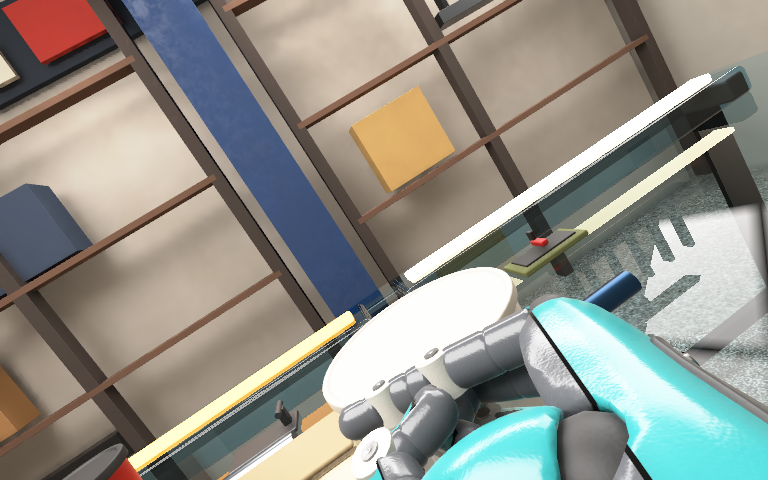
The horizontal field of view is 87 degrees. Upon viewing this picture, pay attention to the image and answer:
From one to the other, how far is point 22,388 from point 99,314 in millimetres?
500

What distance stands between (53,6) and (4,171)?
80.3 centimetres

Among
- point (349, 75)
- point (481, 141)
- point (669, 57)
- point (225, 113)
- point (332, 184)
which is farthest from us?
point (669, 57)

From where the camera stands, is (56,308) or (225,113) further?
(56,308)

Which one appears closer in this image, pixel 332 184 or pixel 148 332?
pixel 332 184

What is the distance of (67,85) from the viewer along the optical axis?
195.3 cm

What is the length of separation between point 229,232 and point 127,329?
2.317ft

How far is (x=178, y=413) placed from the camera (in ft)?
6.99

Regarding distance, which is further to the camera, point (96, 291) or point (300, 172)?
point (96, 291)

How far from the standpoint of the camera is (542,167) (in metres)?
2.44

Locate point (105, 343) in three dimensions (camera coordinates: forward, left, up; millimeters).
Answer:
(2047, 1415, -526)

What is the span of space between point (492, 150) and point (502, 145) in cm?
5.5

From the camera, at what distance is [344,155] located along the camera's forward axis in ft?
7.28

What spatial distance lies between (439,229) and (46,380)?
2169mm

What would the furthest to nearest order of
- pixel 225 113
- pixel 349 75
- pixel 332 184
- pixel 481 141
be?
pixel 349 75, pixel 481 141, pixel 332 184, pixel 225 113

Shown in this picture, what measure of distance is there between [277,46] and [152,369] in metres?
1.81

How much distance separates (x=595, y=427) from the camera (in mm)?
50

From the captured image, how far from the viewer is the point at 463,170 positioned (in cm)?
235.1

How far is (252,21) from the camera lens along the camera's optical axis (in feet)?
6.87

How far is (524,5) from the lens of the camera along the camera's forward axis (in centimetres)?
236.5

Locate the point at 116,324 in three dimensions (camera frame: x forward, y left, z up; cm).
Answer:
(205.1, 136.2, -43.0)

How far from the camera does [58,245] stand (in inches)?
69.72

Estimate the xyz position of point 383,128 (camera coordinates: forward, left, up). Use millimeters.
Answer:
(2010, 2, 556)
